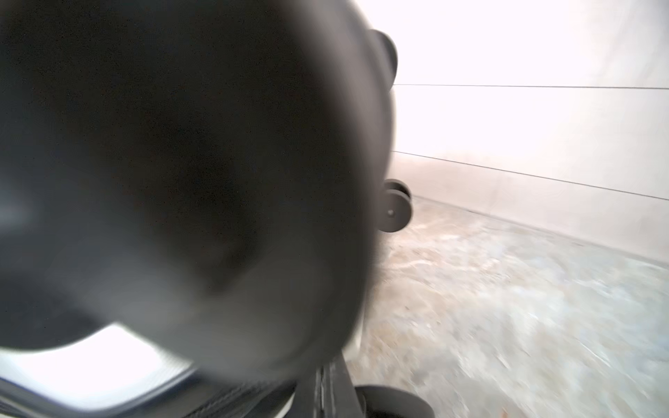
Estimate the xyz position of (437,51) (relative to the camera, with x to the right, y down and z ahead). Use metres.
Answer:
(0.176, -0.252, 0.420)

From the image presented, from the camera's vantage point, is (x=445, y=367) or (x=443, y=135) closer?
(x=445, y=367)

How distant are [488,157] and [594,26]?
0.182 metres

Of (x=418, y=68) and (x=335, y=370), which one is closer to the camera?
(x=335, y=370)

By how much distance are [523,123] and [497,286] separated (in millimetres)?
248

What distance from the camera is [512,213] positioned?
44.6 cm

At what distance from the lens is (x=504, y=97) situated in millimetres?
391

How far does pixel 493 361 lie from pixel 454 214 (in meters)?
0.258

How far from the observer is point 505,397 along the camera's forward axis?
8.62 inches

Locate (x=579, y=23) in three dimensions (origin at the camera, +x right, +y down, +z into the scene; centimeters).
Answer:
(30.8, -21.8, 31.7)

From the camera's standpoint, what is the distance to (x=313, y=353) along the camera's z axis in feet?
0.217

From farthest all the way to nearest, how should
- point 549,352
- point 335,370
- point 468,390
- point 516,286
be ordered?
point 516,286, point 549,352, point 468,390, point 335,370

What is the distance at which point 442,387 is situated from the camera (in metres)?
0.228

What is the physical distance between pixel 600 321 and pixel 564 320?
37 mm

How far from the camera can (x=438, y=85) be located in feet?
1.441

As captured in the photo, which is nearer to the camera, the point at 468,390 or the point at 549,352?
the point at 468,390

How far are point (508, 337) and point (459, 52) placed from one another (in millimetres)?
397

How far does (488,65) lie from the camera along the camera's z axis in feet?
1.269

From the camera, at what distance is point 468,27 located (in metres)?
0.382

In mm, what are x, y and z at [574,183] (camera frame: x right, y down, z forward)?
(373, -36, 380)

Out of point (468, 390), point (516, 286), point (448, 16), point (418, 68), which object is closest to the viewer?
point (468, 390)

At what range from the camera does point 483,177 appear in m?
0.452

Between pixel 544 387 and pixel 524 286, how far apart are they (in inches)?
4.78
